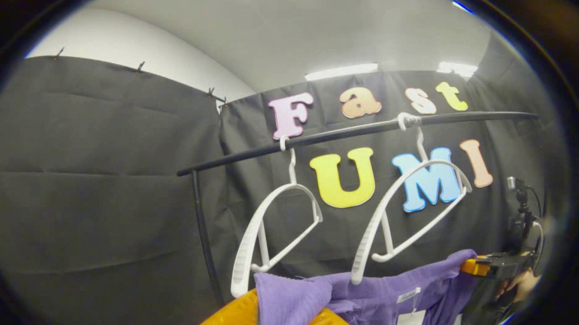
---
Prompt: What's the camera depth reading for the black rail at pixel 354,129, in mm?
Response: 315

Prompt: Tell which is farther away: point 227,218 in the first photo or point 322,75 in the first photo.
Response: point 322,75 in the first photo

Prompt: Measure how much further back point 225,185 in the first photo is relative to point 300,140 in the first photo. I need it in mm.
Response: 757

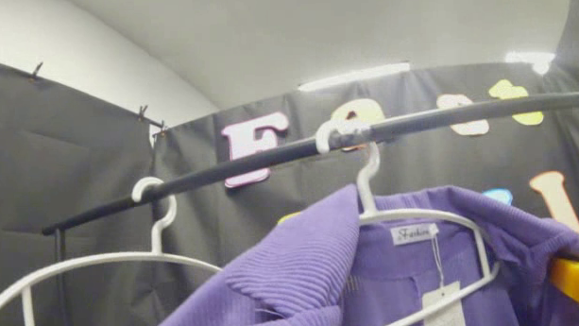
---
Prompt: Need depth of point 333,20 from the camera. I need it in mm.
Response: 2388

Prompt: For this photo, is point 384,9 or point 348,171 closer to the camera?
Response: point 348,171

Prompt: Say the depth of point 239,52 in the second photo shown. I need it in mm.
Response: 2706

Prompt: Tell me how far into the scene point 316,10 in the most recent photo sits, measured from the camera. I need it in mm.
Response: 2288

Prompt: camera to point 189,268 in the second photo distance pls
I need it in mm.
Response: 940

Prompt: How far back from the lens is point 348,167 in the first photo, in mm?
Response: 938

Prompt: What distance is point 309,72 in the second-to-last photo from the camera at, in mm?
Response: 2896

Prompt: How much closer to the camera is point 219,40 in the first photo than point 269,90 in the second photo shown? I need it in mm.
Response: 1238

